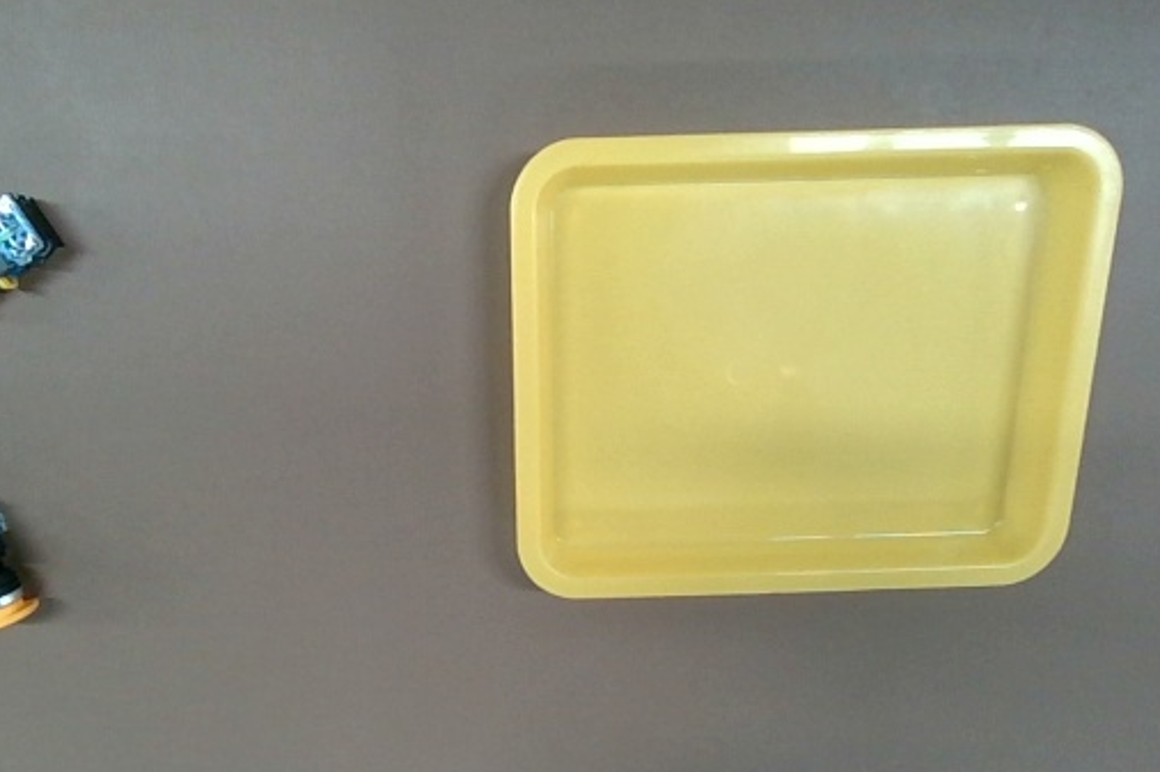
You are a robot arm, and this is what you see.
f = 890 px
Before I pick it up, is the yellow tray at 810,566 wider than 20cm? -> Yep.
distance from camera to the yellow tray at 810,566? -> About 541mm.
